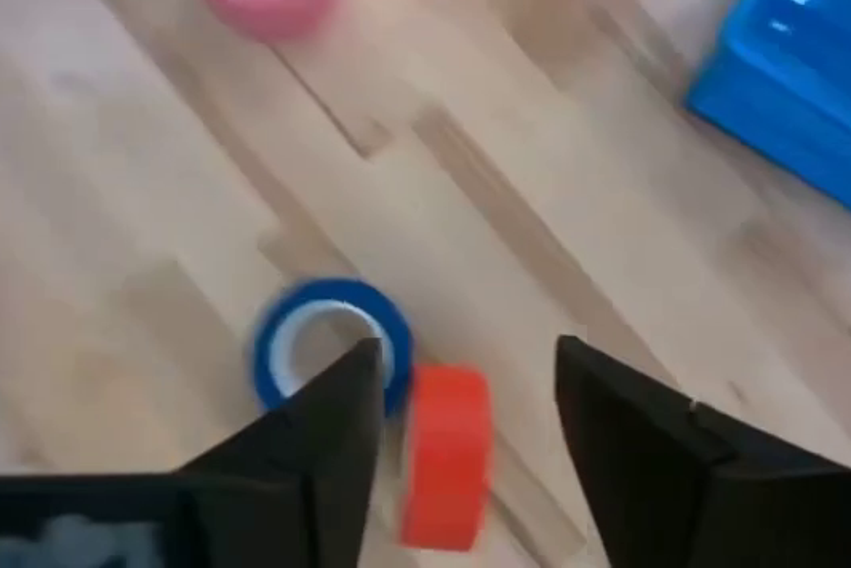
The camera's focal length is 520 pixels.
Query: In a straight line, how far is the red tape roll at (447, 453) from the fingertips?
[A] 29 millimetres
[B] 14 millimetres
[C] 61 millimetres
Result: C
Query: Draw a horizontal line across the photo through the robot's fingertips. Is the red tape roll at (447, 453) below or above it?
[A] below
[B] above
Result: A
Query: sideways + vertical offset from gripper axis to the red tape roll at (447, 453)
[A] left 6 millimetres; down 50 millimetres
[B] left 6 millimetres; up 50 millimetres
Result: A
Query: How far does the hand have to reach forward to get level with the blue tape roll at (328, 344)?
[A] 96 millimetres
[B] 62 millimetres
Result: A
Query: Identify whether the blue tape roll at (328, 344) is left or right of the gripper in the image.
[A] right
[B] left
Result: B
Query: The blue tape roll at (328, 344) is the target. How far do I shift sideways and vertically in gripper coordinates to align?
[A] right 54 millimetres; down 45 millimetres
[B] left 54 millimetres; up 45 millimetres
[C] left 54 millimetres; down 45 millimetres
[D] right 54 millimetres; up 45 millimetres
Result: C
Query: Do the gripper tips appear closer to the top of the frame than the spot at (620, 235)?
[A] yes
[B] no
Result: B
